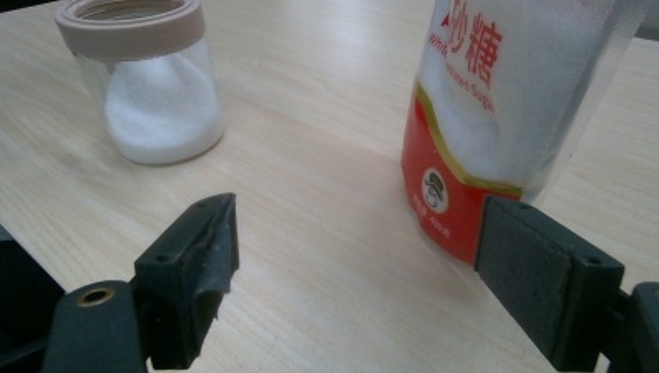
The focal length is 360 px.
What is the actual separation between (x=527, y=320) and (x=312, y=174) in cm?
17.7

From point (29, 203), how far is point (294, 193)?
16.7 centimetres

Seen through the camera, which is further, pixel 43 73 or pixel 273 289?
pixel 43 73

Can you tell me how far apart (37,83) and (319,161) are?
11.55 inches

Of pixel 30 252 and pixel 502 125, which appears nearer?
pixel 502 125

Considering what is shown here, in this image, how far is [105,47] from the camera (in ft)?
0.619

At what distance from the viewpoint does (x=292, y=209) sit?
22.0 cm

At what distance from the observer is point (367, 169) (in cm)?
24.9

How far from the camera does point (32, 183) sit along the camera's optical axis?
0.235 meters

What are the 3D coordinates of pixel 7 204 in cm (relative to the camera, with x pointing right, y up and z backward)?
(-20.2, -1.2, -22.1)

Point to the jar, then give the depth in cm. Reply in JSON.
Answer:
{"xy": [148, 83], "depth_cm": 20.9}

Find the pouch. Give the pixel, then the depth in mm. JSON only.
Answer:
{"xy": [503, 98], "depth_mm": 128}

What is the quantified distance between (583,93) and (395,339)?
4.71 inches

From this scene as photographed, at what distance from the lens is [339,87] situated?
0.332m

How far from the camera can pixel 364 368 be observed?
0.152 metres

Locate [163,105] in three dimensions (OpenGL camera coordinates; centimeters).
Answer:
(-10.3, 5.0, -22.2)

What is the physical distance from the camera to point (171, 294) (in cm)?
6.5

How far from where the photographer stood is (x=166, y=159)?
0.800ft

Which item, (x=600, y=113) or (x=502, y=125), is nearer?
(x=502, y=125)
